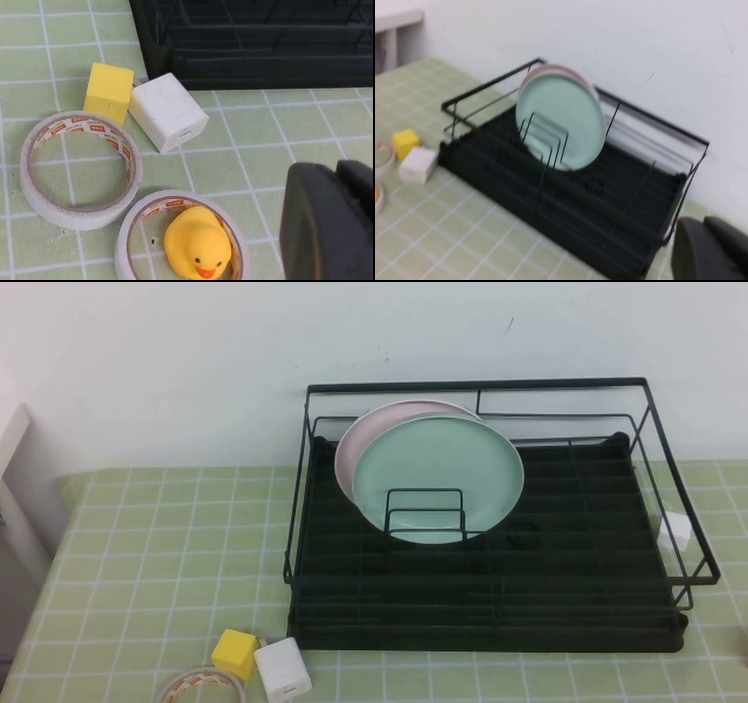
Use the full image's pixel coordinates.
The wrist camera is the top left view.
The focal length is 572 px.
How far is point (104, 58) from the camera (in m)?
0.541
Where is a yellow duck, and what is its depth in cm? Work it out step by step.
Location: (198, 246)
Endpoints: (164, 242), (230, 242)
Apparent size = 230 - 164 = 66 px
Actual size ≈ 4.7 cm
Depth = focal length × actual size / apparent size = 572 × 4.7 / 66 = 40.7 cm
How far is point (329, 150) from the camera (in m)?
0.512
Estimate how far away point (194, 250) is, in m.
0.391
